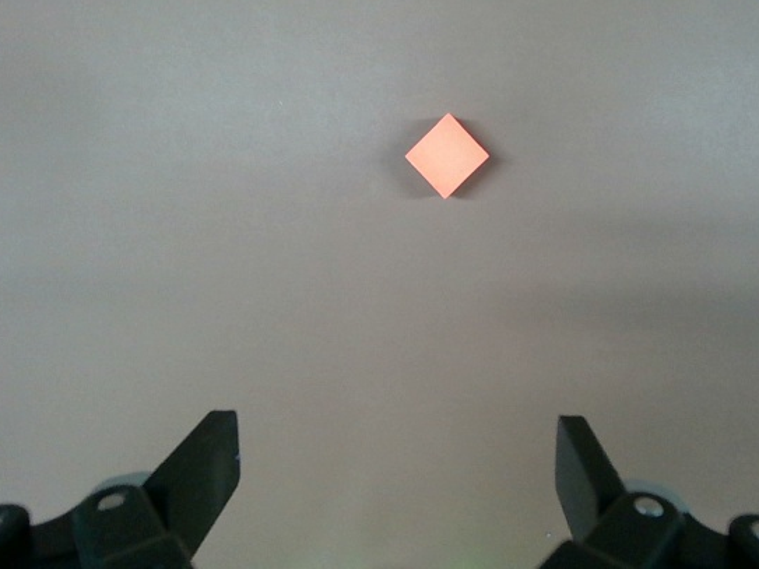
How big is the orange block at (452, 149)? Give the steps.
Real size ≈ 6.1 cm
Opposite edges: (423, 177), (468, 135)
Size in the image = √((468 - 423)² + (177 - 135)²) = 62 px
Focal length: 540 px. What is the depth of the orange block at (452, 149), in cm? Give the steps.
Depth = focal length · real size / size in the image = 540 · 6.1 / 62 = 53.1 cm
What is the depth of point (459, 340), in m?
0.634
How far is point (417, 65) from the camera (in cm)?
58.6
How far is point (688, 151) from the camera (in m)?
0.585
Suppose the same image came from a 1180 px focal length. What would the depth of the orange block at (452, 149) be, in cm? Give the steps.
Depth = focal length · real size / size in the image = 1180 · 6.1 / 62 = 116.1 cm
